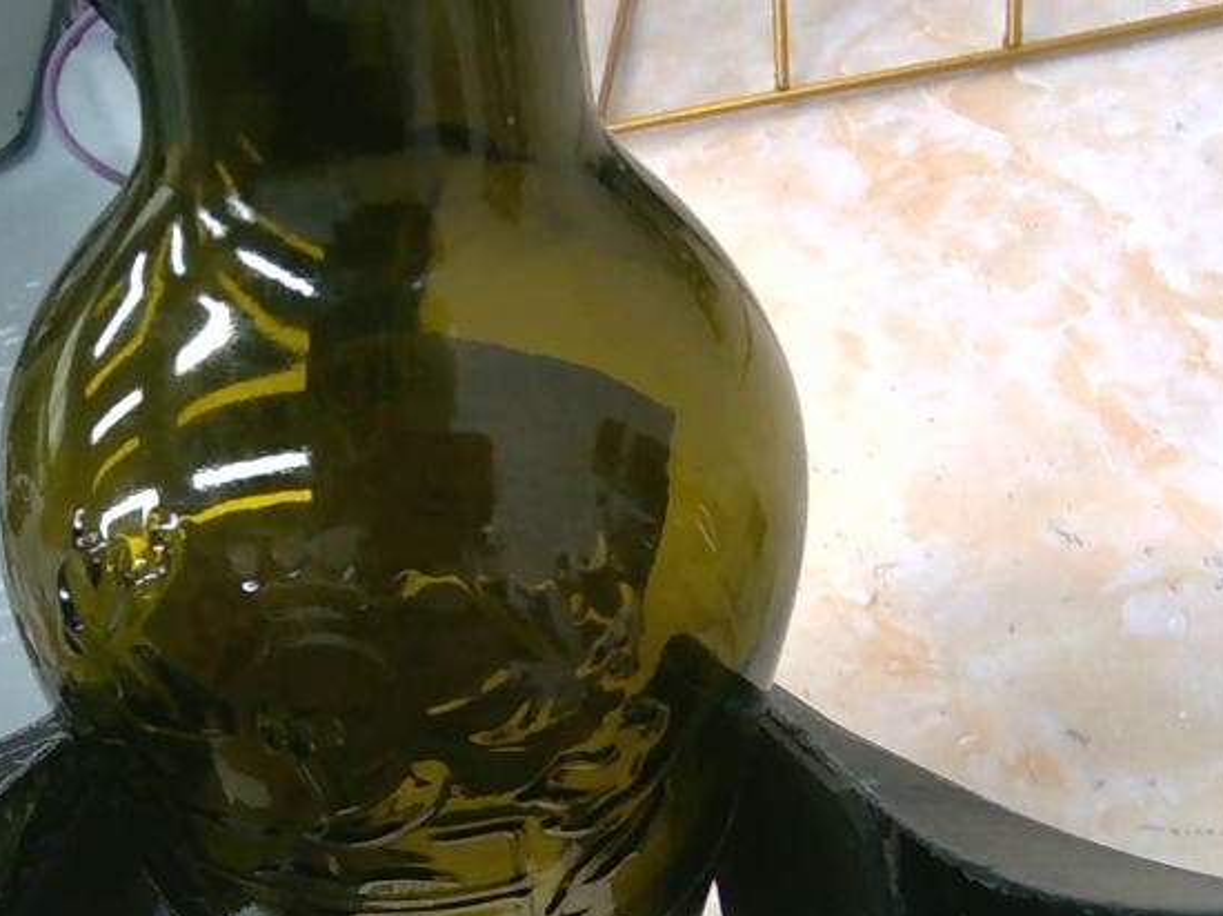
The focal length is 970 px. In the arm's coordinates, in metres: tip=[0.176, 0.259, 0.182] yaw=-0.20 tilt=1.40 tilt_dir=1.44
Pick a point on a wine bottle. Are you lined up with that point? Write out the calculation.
Wine bottle: at (403, 465)
Where the gripper would land if it went straight down: (446, 672)
Offset right in the picture ≈ 0.029 m (measured in the arm's xy plane; from this camera angle, the point appears left of the landing spot)
Offset up in the picture ≈ -0.016 m (measured in the arm's xy plane; from this camera angle, the point appears above the landing spot)
Picture right, in the arm's axes = (cos(yaw), sin(yaw)) = (cos(-0.20), sin(-0.20)) = (0.980, -0.199)
Picture up, in the arm's axes = (-sin(yaw), cos(yaw)) = (0.199, 0.980)
Move = offset right · picture right + offset up · picture up = 0.029 · (0.980, -0.199) + (-0.016) · (0.199, 0.980) = (0.025, -0.021) m
Goal = tip + move = (0.176, 0.259) + (0.025, -0.021) = (0.201, 0.238) m
Distance to move = √(0.025² + (-0.021)²) = 0.033 m
Lined up (within 0.02 m)? 0.033 ≥ 0.02, so no
